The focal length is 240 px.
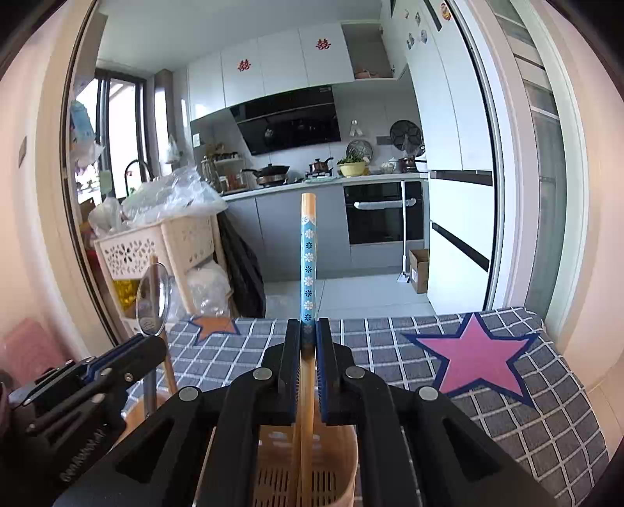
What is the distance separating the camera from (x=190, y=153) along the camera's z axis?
6.108ft

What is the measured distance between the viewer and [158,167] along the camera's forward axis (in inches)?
70.76

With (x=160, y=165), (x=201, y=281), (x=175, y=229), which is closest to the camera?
(x=175, y=229)

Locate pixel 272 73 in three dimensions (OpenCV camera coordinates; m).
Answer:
(-0.271, -1.612, 1.506)

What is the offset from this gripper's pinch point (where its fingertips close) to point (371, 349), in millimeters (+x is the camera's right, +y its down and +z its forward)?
(101, 92, 220)

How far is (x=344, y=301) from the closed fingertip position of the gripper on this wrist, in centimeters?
150.5

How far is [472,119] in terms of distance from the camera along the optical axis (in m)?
0.525

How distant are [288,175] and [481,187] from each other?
1.814m

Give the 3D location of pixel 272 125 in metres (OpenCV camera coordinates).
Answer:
(-0.300, -1.298, 1.927)

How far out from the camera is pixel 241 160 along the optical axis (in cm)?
214.0

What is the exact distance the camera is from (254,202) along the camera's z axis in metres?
1.814

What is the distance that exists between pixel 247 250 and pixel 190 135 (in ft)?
5.696

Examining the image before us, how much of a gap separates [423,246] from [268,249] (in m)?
1.246

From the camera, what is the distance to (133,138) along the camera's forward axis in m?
1.550

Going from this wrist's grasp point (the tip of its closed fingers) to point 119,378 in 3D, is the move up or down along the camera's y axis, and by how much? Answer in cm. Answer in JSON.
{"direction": "down", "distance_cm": 2.0}

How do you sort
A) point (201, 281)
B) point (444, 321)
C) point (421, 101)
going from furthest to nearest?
point (421, 101) → point (201, 281) → point (444, 321)

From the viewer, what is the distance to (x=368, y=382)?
74mm

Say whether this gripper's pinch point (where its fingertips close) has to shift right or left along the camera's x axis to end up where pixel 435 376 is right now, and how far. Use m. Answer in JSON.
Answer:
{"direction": "right", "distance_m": 0.173}

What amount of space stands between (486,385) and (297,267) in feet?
5.830

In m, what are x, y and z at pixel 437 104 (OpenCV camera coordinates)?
(0.577, -0.707, 0.747)

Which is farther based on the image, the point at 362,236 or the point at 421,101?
the point at 362,236

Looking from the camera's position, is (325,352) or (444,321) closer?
(325,352)

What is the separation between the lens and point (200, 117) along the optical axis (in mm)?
1732

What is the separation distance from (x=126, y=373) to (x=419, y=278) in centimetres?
162.0

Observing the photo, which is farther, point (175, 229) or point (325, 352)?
point (175, 229)

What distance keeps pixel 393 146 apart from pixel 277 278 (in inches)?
64.03

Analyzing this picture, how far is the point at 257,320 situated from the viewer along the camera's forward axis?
0.471 m
